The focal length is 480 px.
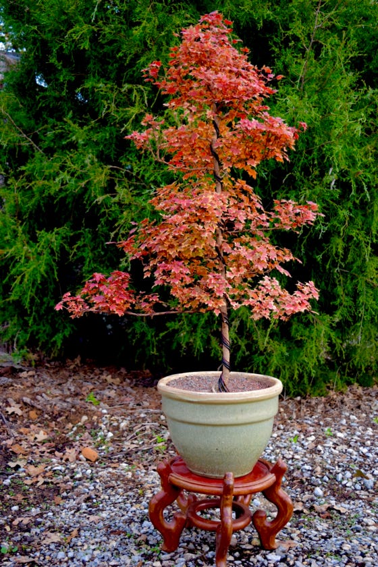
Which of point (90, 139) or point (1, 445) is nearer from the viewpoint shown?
point (1, 445)

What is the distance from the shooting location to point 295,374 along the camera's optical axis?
321 centimetres

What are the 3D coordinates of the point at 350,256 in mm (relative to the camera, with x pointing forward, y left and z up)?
(3256, -1098, 186)

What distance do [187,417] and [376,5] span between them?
320 centimetres

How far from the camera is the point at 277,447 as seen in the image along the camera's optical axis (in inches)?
107

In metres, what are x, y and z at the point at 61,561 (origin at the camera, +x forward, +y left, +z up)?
(1.71, 0.46, -0.99)

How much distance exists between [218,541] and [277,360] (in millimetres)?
1666

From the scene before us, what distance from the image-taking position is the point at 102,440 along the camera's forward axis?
2.78 m

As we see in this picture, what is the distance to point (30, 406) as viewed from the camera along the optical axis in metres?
3.01

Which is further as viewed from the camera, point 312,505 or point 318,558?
point 312,505

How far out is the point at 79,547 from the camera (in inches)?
70.7

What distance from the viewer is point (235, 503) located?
1.88 meters

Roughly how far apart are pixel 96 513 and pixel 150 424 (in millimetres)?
927

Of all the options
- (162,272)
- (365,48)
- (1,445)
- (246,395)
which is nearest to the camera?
(246,395)

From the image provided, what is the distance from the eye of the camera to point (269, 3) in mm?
3201

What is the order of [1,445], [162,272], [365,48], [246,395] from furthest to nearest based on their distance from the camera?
1. [365,48]
2. [1,445]
3. [162,272]
4. [246,395]

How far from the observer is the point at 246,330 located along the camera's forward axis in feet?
10.6

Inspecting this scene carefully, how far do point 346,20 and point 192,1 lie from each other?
1103 mm

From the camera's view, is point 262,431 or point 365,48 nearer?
point 262,431

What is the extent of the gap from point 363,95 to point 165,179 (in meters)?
1.58

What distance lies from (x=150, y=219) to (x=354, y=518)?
79.6 inches

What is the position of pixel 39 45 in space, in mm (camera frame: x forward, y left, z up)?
(3672, 1145, 1823)

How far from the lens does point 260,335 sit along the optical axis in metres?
3.20
